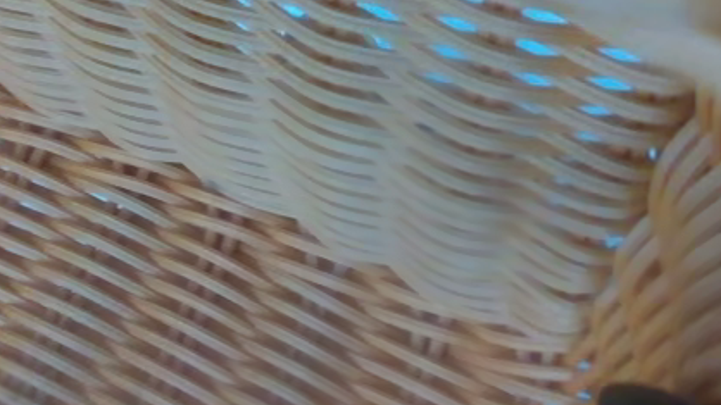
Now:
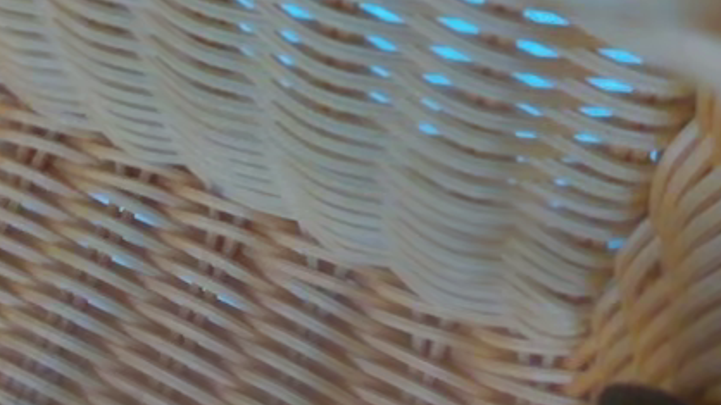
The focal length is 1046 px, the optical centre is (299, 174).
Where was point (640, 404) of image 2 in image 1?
on the gripper
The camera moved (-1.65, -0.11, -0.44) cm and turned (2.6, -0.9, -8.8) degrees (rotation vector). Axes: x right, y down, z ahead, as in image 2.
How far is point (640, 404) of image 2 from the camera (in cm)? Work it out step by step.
Same point in image 1: it moves with the camera, so can't triangulate
Estimated depth ~ 11.5 cm
